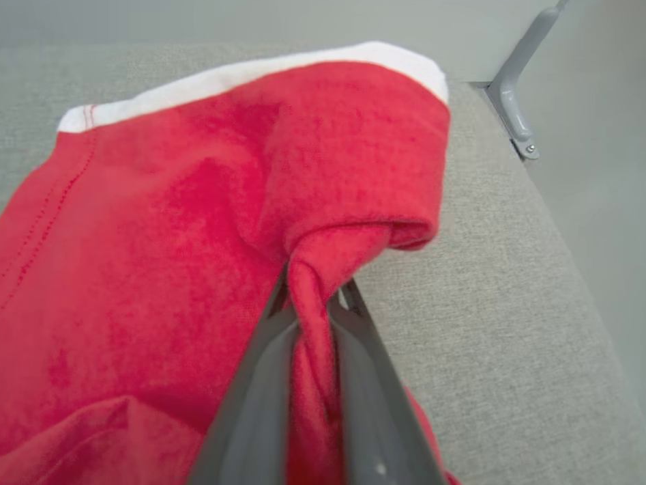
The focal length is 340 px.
Say the depth of the surface at (480, 302). Round it.
0.18 m
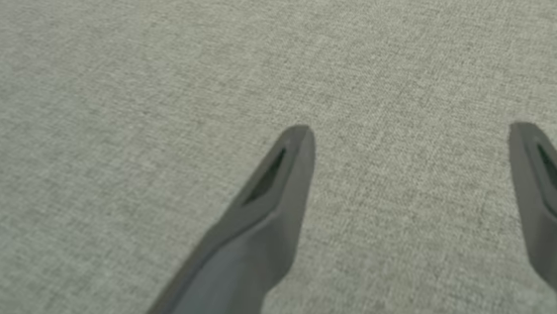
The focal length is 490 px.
Say the depth of the surface at (127, 78). Round it.
0.20 m
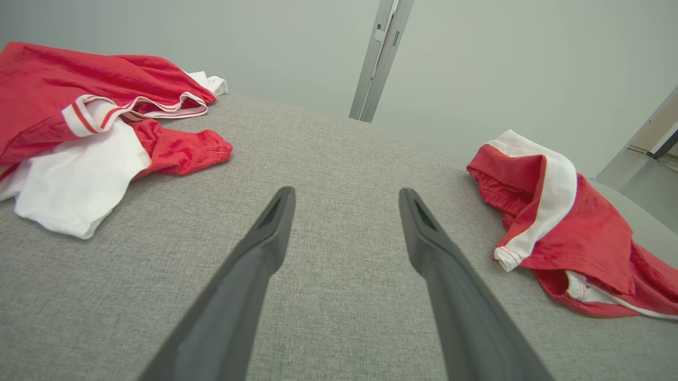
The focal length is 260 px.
Say the depth of the garment at (572, 233). Round it.
0.24 m
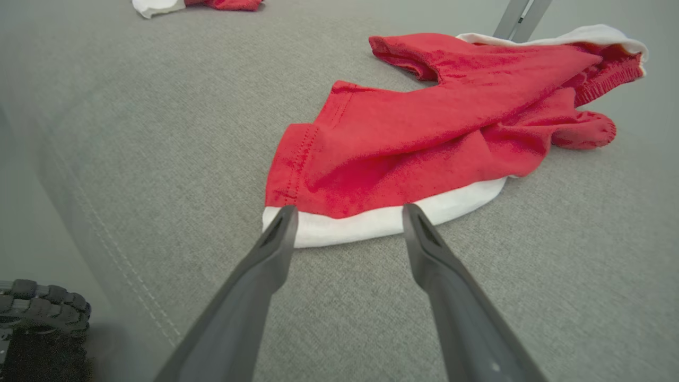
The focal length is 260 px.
Say the depth of the surface at (162, 48). Round it.
0.27 m
